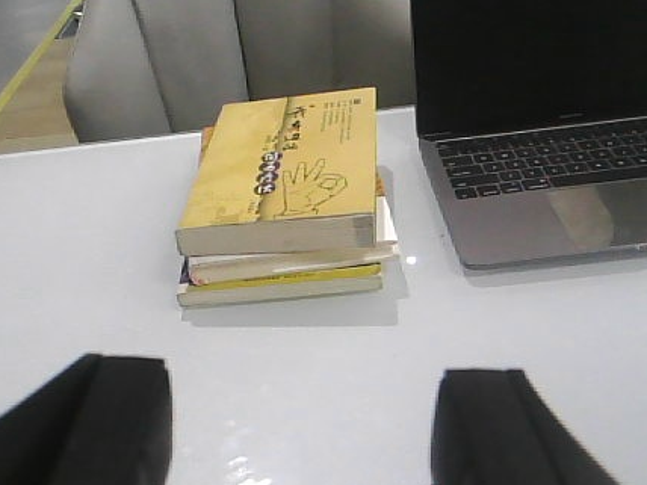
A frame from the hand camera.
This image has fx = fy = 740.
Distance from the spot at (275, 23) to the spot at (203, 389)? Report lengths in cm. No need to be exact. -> approx. 68cm
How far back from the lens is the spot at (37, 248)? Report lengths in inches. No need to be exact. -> approx. 25in
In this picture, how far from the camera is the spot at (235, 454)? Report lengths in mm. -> approx. 441mm
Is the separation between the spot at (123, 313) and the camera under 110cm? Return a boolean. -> true
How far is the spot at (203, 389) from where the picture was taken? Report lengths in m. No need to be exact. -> approx. 0.49m
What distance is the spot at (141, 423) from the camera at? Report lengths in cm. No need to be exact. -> approx. 10cm
